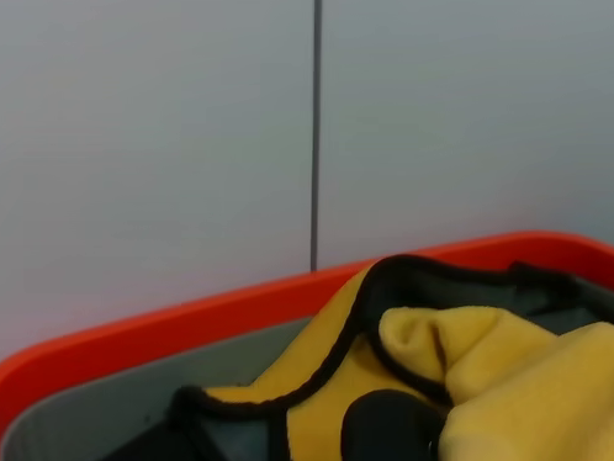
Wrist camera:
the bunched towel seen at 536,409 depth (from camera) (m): 0.28
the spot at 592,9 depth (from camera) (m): 0.47
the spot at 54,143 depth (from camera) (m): 0.34
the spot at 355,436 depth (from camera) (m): 0.25
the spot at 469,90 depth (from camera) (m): 0.44
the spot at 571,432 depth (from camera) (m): 0.27
